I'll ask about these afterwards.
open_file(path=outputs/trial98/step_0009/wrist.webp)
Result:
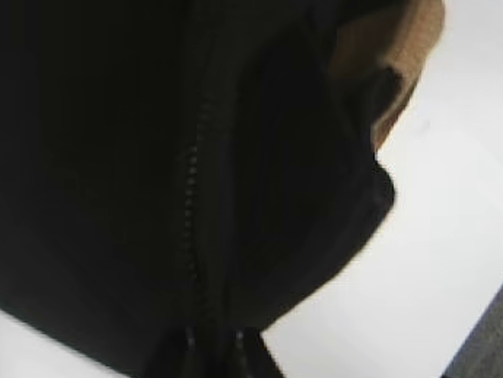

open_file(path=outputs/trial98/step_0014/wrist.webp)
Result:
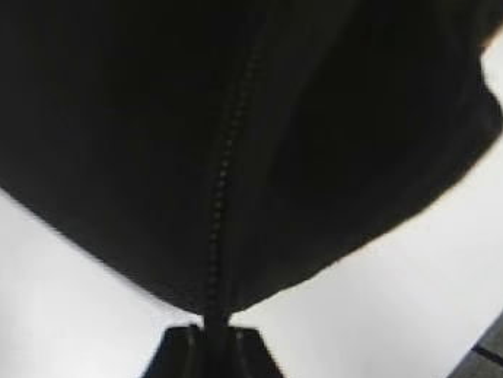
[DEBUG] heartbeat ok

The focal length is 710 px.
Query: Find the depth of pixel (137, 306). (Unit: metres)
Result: 0.277
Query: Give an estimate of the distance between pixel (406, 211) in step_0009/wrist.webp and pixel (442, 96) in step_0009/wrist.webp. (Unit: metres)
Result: 0.069
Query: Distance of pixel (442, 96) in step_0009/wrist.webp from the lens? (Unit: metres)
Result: 0.380
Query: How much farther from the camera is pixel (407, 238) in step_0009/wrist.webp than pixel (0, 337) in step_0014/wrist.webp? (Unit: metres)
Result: 0.092
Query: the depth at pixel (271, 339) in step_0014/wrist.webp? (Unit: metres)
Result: 0.293
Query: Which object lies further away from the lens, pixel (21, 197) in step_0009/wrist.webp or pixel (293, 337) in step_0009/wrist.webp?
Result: pixel (293, 337) in step_0009/wrist.webp
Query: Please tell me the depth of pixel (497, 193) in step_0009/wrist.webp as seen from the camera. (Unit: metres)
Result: 0.376
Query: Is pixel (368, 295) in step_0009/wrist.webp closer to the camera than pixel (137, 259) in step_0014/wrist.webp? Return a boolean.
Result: false
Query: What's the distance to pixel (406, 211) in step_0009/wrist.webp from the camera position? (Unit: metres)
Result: 0.353
